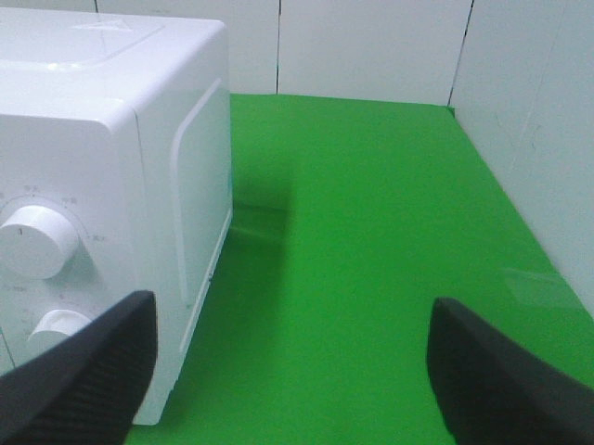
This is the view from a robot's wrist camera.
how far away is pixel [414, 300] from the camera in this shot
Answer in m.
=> ~0.48 m
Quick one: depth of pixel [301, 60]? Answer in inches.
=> ~34 in
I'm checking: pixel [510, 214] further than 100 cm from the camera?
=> No
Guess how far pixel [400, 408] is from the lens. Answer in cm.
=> ~38 cm
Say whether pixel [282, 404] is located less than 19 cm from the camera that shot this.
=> No
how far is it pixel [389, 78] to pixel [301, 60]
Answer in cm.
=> ~17 cm
